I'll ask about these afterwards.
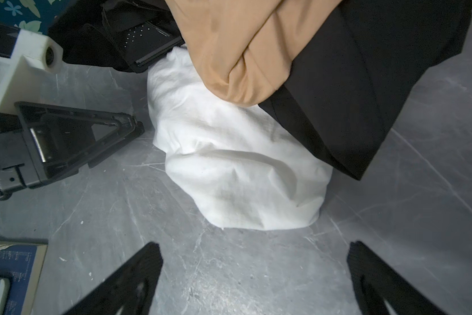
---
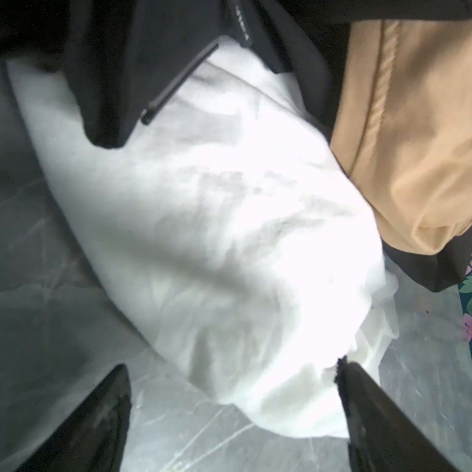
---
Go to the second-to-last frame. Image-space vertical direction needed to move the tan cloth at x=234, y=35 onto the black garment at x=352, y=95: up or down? down
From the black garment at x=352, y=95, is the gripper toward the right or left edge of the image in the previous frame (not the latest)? left
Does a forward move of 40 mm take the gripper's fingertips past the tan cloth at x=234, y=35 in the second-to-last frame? no
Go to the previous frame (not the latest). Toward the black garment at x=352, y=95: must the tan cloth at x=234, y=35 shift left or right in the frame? right
